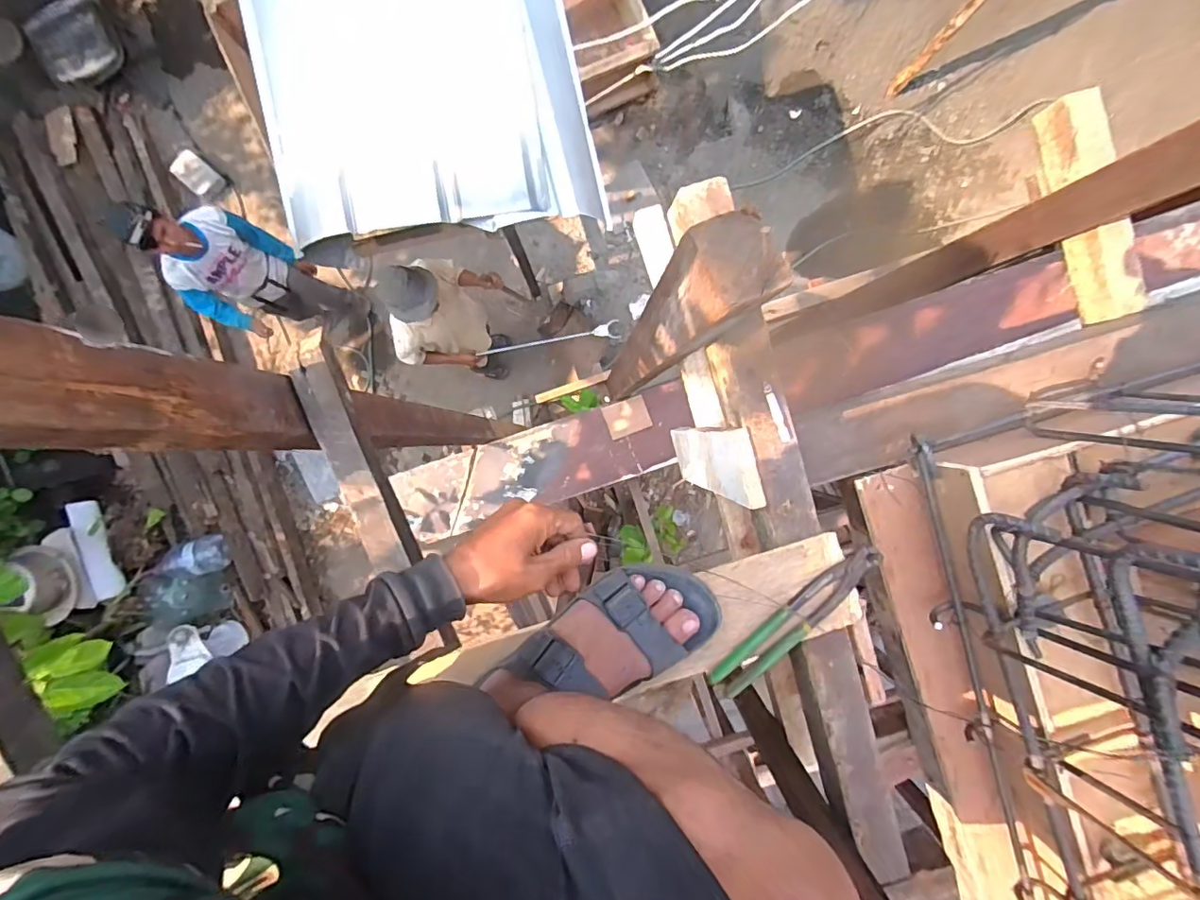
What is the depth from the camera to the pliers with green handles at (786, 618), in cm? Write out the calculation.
Edges: (720, 690), (877, 550)
Actual size across the line of sight ≈ 22.4 cm
Size in pixels = √((877 − 720)² + (690 − 550)²) = 210 px
Focal length ≈ 530 px
Distance = focal length × actual size / size in pixels = 530 × 22.4 / 210 = 56.5 cm
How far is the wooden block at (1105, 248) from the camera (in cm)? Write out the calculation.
Edges: (1061, 97), (1111, 321)
Actual size across the line of sight ≈ 35.1 cm
Size in pixels = √((1111 − 1061)² + (321 − 97)²) = 230 px
Distance = focal length × actual size / size in pixels = 530 × 35.1 / 230 = 80.9 cm
